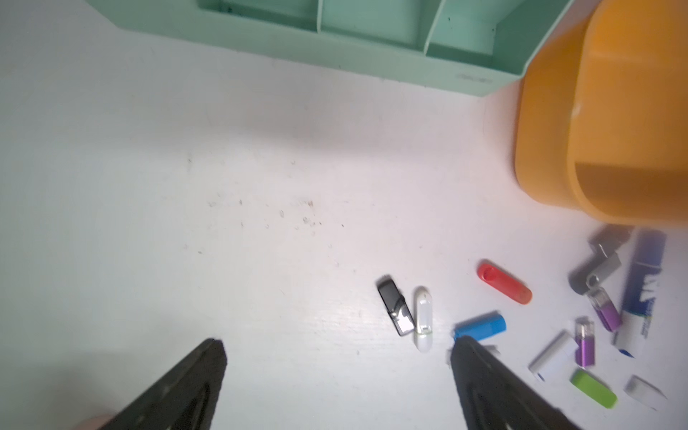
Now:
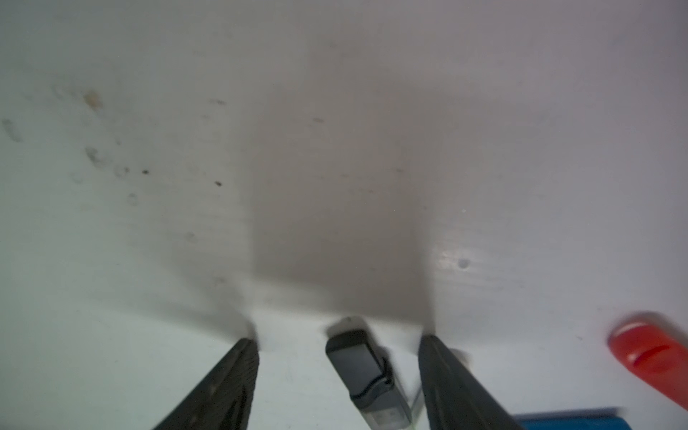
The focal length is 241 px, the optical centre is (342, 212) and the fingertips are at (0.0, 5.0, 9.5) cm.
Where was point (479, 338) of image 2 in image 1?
[432, 280]
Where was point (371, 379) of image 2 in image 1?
[395, 302]
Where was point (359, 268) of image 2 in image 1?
[388, 253]
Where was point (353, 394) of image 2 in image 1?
[389, 311]
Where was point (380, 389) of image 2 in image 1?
[401, 307]
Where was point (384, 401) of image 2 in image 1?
[404, 314]
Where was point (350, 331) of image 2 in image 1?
[387, 280]
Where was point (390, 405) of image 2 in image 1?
[404, 315]
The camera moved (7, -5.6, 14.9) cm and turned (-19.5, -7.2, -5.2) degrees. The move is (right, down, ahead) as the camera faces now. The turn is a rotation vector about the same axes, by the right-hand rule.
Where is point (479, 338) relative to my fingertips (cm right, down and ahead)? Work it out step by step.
In image 1: (432, 280)
Lens distortion: small
Without the rotation = (432, 280) rotated by (19.5, 7.2, 5.2) degrees = (461, 207)
Disparity in y = 207 - 338 = -131 px
Pixels from centre = 207 - 212 = -5 px
Depth = (focal length * move down - pixels from centre * move ahead) / disparity = (241 * (-5.6) - (-5) * 14.9) / (-131) = (-1349.6 - (-74.5)) / (-131) = -1275.1 / (-131) = 9.7 cm
Right of the camera ~ 5.6 cm
Down from the camera ~ 4.8 cm
Offset = (right, down, depth) - fingertips = (5.6, 4.8, 9.7) - (0.0, 5.0, 9.5) = (5.6, -0.2, 0.2) cm
If I closed now, would that point be between the fingertips? no
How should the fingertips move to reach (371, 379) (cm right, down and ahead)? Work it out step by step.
In image 1: (395, 302)
Lens distortion: small
Without the rotation = (395, 302) rotated by (19.5, 7.2, 5.2) degrees = (419, 223)
Disparity in y = 223 - 379 = -156 px
Pixels from centre = 223 - 212 = 11 px
Depth = (focal length * move down - pixels from centre * move ahead) / disparity = (241 * (-5.6) - 11 * 14.9) / (-156) = (-1349.6 - 163.9) / (-156) = -1513.5 / (-156) = 9.7 cm
Right of the camera ~ 1.2 cm
Down from the camera ~ 6.3 cm
Offset = (right, down, depth) - fingertips = (1.2, 6.3, 9.7) - (0.0, 5.0, 9.5) = (1.2, 1.3, 0.2) cm
If I closed now, would that point be between the fingertips? maybe
